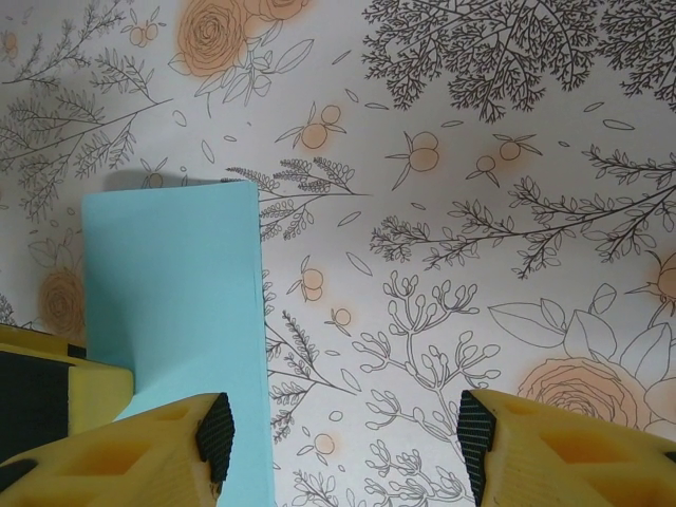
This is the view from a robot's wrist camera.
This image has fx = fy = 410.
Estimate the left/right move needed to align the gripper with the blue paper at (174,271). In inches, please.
Looks like 3.1 inches left.
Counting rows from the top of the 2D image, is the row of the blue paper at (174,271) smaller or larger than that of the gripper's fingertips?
The row number is smaller for the blue paper at (174,271).
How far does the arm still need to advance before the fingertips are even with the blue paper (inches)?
4.0 inches from the fingertips.
